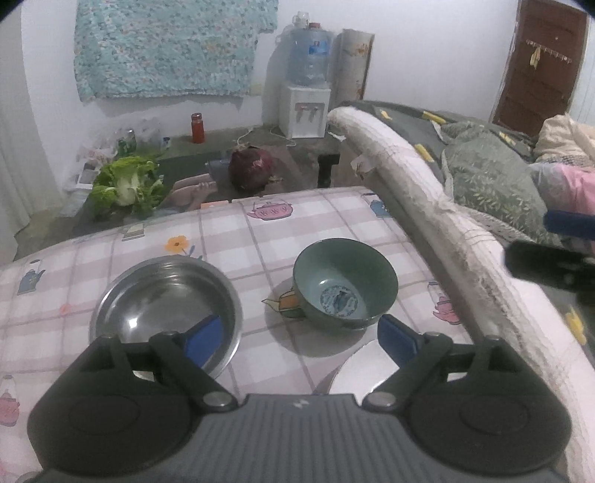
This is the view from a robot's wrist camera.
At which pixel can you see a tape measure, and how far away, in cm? Tape measure not visible.
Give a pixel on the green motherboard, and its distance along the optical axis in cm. Not in this picture.
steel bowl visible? Yes.
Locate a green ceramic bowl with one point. (343,286)
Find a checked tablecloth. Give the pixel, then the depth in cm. (298,230), 42 centimeters
